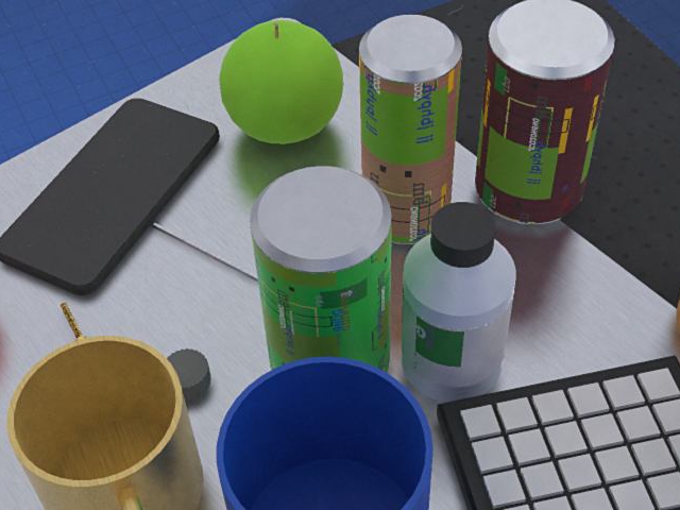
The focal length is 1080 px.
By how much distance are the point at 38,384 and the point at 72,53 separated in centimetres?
136.7

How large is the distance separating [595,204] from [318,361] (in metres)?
0.26

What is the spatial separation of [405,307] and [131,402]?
0.15 meters

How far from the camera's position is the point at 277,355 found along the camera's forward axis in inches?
21.79

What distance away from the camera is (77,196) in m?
0.67

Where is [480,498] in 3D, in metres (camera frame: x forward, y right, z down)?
(0.523, 0.068, 0.118)

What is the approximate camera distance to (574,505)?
51.9 centimetres

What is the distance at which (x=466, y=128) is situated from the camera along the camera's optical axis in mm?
709

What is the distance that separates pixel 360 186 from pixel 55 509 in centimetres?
20.5

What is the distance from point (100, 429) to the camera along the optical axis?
0.56 m

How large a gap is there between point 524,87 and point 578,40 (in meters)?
0.04

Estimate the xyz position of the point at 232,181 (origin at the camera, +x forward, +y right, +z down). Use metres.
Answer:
(0.683, -0.068, -0.047)

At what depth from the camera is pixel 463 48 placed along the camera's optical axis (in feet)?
2.49

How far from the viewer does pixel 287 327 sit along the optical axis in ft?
1.72

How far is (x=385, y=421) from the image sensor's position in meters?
0.50

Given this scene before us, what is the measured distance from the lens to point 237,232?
0.66 m

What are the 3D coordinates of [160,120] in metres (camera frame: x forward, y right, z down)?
(0.709, -0.118, -0.089)
